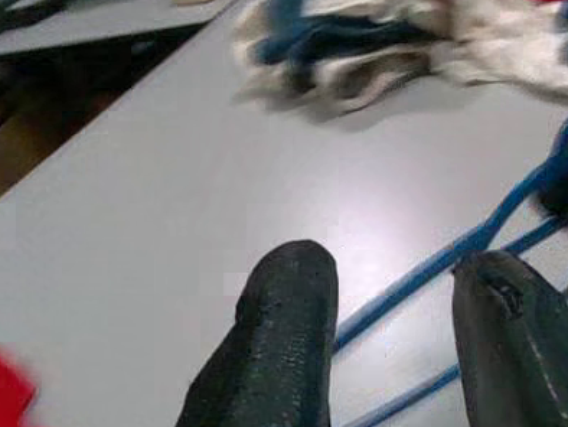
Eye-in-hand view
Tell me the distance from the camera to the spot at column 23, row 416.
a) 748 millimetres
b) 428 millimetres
b
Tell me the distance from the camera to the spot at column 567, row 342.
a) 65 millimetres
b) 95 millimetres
a
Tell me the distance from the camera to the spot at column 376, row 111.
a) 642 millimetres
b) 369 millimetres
a
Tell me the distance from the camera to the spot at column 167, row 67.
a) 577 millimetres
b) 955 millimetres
b
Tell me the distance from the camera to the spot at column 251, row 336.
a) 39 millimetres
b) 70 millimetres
b
